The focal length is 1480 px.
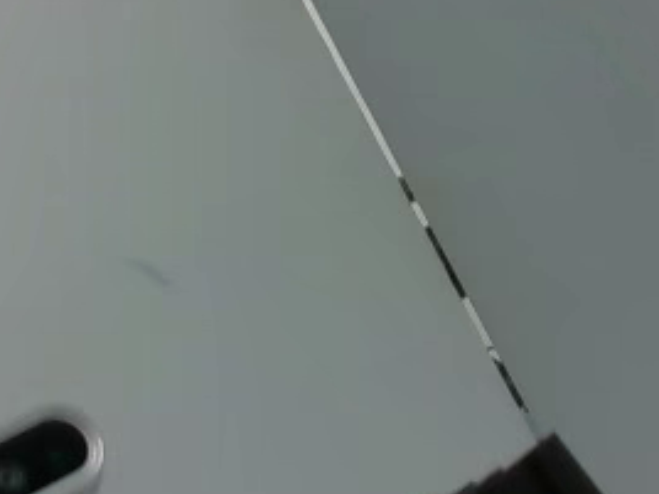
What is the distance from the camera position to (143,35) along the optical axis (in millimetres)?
938

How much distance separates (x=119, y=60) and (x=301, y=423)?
253mm

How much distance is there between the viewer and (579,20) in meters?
0.816

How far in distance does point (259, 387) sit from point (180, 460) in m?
0.065

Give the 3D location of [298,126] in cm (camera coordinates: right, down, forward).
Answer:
(-2.0, -7.7, 95.4)

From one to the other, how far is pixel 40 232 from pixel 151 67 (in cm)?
12.7

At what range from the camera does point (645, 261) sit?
821 millimetres

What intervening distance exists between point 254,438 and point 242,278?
98 millimetres

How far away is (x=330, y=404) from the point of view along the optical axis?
919mm

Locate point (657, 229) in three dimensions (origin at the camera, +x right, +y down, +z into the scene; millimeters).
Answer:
(179, -9, 807)

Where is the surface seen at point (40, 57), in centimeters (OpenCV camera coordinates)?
(-17.6, -11.6, 91.6)

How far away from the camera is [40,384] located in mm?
874

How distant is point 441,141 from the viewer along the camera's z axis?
0.933 m

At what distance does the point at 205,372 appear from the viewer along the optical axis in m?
0.902

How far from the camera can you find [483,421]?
0.943 meters

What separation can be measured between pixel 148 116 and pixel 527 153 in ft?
0.776

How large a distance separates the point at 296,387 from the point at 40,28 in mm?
271

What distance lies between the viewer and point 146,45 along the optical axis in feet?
3.075
